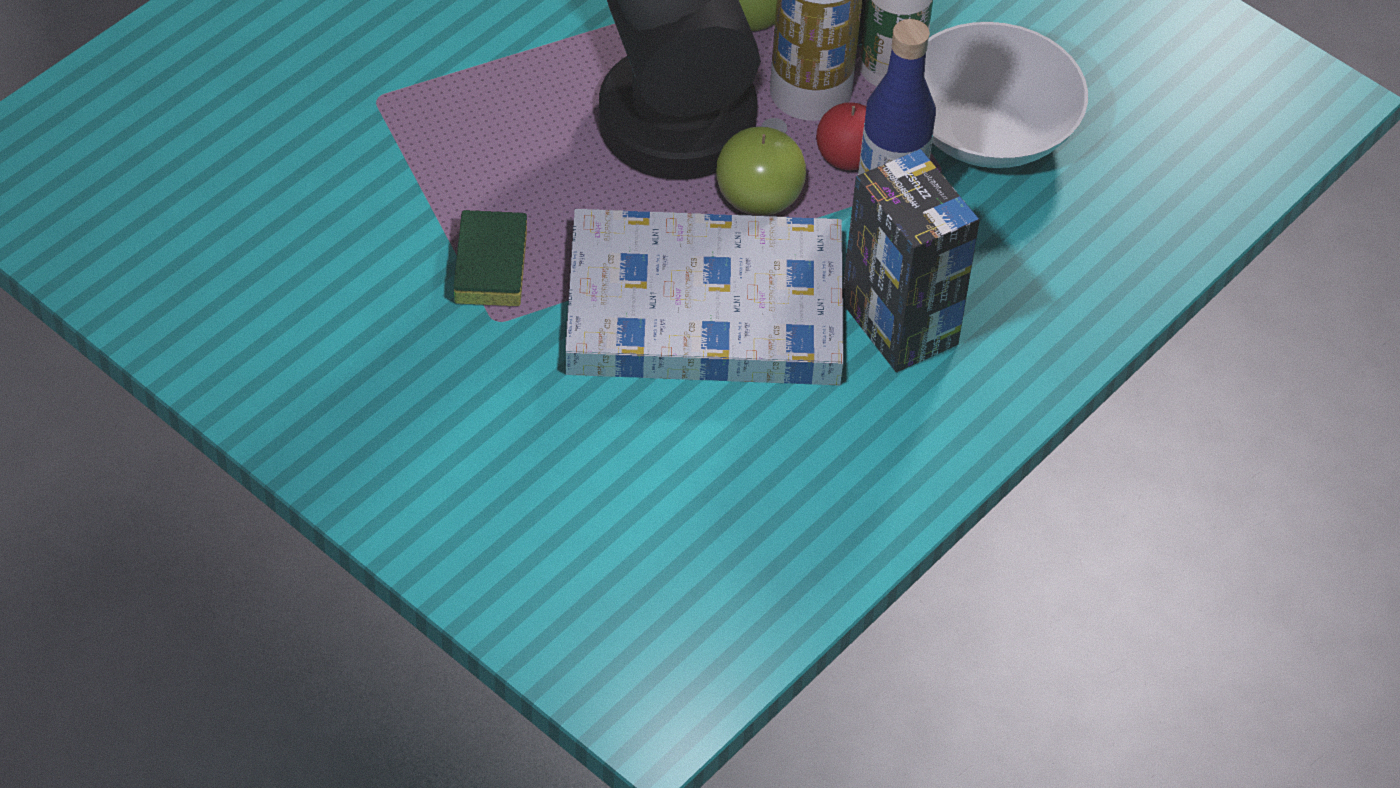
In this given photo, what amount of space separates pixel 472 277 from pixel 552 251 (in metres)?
0.089

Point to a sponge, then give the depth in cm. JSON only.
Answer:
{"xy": [490, 258], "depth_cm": 252.4}

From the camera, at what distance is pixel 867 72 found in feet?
8.846

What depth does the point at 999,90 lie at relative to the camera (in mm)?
2694

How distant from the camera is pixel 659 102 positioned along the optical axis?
8.342 feet

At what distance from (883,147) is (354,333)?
1.577ft

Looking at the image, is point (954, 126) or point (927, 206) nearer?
point (927, 206)

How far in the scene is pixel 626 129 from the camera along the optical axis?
260.8 cm

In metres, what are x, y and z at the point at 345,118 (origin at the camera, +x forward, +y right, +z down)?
(2.652, -0.323, -0.251)

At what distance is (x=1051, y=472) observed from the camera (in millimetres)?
3519

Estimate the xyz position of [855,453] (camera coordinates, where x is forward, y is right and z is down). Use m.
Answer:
(2.441, 0.130, 0.050)

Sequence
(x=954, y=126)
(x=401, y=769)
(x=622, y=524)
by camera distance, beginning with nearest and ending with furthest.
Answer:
(x=622, y=524) → (x=954, y=126) → (x=401, y=769)

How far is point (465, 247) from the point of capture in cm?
253.1

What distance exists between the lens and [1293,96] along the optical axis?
106.73 inches

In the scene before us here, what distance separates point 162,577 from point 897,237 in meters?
1.315

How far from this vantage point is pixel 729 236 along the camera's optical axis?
8.334 ft

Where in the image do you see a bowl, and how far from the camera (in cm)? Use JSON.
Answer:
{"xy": [1002, 93], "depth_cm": 269.2}

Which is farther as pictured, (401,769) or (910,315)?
(401,769)

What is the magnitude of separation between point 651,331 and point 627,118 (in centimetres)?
24.3
